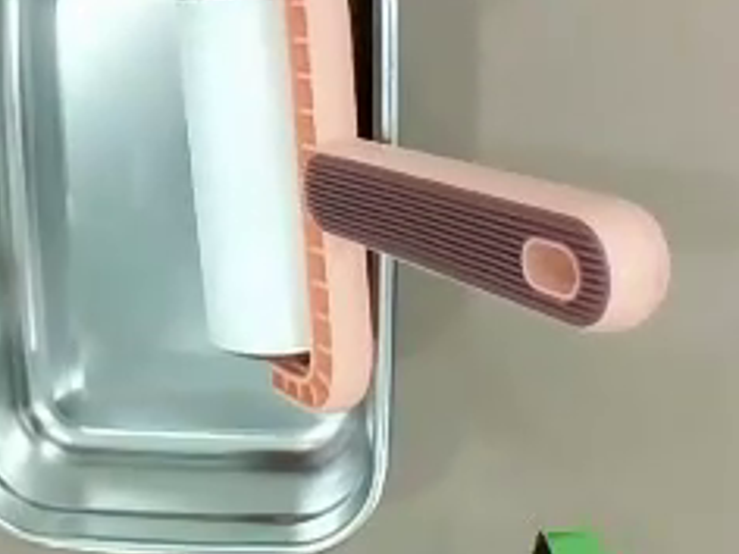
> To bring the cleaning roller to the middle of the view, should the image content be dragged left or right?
right
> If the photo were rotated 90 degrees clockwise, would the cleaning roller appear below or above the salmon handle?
above
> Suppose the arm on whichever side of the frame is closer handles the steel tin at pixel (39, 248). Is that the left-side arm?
yes
